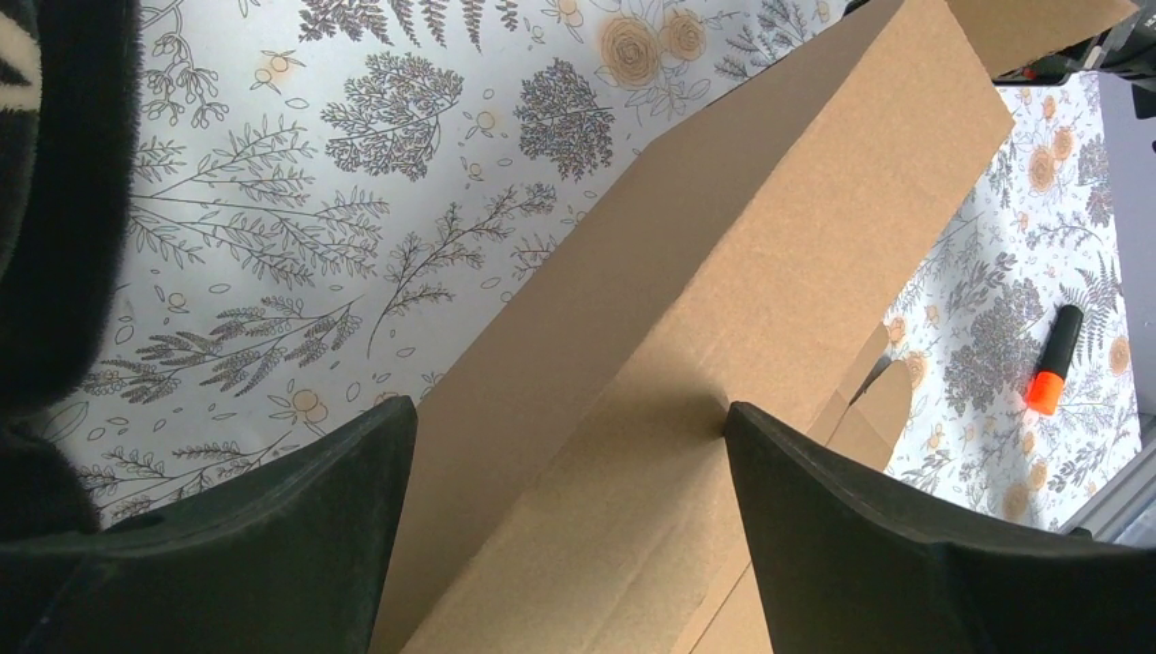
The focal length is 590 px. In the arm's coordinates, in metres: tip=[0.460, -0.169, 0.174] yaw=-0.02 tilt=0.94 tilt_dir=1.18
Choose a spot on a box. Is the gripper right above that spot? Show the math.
Box: at (571, 525)
Where the gripper would land: (572, 406)
Offset right in the image: about -0.006 m
Offset up in the image: about -0.025 m
Image right, in the arm's axes = (cos(yaw), sin(yaw)) = (cos(-0.02), sin(-0.02)) = (1.000, -0.020)
Image up, in the arm's axes = (-sin(yaw), cos(yaw)) = (0.020, 1.000)
Move = offset right * image right + offset up * image up = -0.006 * (1.000, -0.020) + (-0.025) * (0.020, 1.000) = (-0.007, -0.025) m
Goal = tip + move = (0.460, -0.169) + (-0.007, -0.025) = (0.453, -0.194) m
Length of the move = sqrt((-0.007)^2 + (-0.025)^2) = 0.026 m
Lined up (within 0.02 m)? 0.026 >= 0.02, so no
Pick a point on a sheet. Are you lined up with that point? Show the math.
Sheet: at (387, 142)
Where the gripper would land: (572, 406)
Offset right in the image: about -0.021 m
Offset up in the image: about 0.107 m
Image right, in the arm's axes = (cos(yaw), sin(yaw)) = (cos(-0.02), sin(-0.02)) = (1.000, -0.020)
Image up, in the arm's axes = (-sin(yaw), cos(yaw)) = (0.020, 1.000)
Move = offset right * image right + offset up * image up = -0.021 * (1.000, -0.020) + 0.107 * (0.020, 1.000) = (-0.019, 0.107) m
Goal = tip + move = (0.460, -0.169) + (-0.019, 0.107) = (0.441, -0.062) m
Length of the move = sqrt((-0.019)^2 + 0.107^2) = 0.109 m
Lined up (within 0.02 m)? 0.109 >= 0.02, so no
